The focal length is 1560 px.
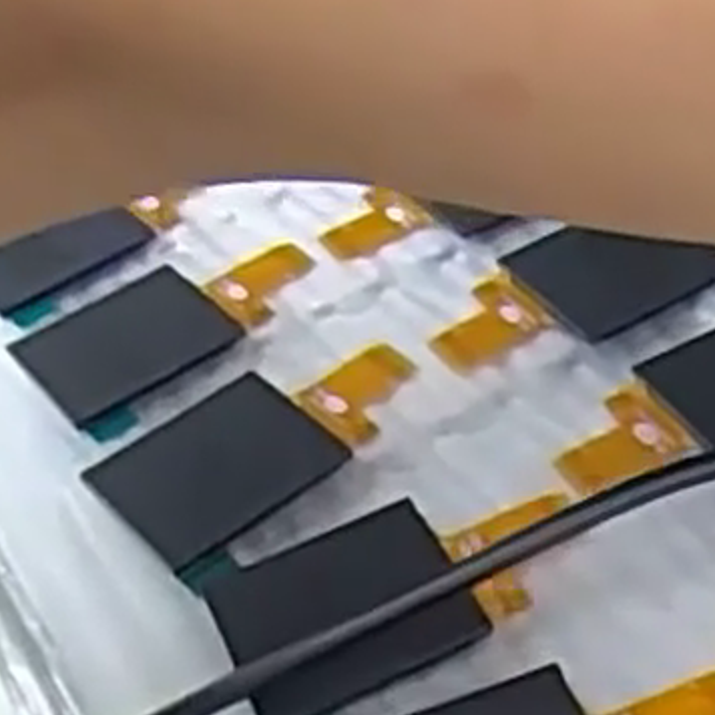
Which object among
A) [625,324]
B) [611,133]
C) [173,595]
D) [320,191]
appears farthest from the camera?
[320,191]

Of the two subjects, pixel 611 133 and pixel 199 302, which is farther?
pixel 199 302

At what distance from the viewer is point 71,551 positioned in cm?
23.9

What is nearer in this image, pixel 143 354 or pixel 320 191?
pixel 143 354

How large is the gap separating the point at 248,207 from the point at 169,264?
0.068 feet

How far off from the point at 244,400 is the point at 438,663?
2.46 inches

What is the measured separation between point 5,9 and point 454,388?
120 millimetres

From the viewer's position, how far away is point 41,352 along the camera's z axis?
0.271m

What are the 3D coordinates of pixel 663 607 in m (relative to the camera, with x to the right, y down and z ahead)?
(0.041, 0.033, 0.210)

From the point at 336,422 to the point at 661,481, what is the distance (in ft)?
0.206

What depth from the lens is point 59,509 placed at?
24.4 cm

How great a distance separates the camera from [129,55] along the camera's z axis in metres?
0.148

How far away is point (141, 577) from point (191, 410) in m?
0.033

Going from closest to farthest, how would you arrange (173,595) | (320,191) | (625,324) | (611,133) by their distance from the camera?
(611,133), (173,595), (625,324), (320,191)

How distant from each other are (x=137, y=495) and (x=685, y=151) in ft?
0.402

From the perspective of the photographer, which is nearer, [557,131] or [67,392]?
[557,131]

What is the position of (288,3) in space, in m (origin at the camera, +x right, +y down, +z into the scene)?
(-0.006, -0.033, 0.141)

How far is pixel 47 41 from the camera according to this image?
14.7 centimetres

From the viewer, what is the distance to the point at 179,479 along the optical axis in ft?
0.790

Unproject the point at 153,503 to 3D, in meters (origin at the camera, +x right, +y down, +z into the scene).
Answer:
(-0.030, 0.021, 0.238)

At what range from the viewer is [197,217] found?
297 mm

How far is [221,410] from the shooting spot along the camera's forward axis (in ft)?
0.822

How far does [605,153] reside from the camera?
14.7 cm
